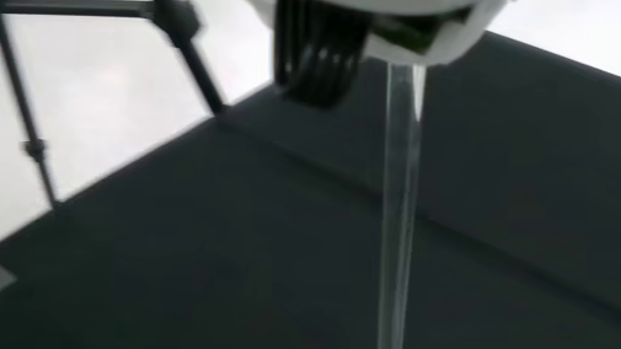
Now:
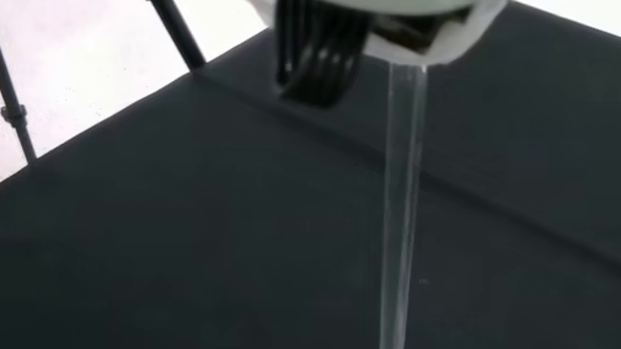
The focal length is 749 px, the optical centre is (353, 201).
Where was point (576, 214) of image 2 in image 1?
[587, 263]
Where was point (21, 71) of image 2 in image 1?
[46, 105]
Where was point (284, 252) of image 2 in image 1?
[296, 300]
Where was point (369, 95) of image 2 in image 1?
[383, 140]
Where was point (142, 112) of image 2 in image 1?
[159, 157]
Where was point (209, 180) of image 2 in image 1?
[223, 226]
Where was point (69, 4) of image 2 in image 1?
[94, 39]
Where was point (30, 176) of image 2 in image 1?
[49, 221]
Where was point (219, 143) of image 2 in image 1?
[234, 188]
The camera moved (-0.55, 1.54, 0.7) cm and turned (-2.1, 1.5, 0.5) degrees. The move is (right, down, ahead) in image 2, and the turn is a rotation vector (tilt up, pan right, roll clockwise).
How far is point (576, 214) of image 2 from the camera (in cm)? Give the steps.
In image 1: (587, 263)
Lens distortion: small
Corrected for the turn = (587, 263) rotated by (2.1, -1.5, -0.5) degrees = (566, 233)
Parallax in y = 233 - 214 = 19 px
Pixels from centre = 233 - 201 = 32 px
Depth = (focal length × move down - pixels from centre × move ahead) / parallax = (749 × 1.54 - 32 × 0.7) / 19 = (1153.46 - 22.4) / 19 = 1131.06 / 19 = 59.5 cm
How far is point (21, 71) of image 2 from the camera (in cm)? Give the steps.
In image 1: (46, 105)
Lens distortion: small
Corrected for the turn = (46, 105) rotated by (2.1, -1.5, -0.5) degrees = (20, 79)
Parallax in y = 79 - 71 = 8 px, too small to triangulate
Estimated depth ≈ 196.5 cm
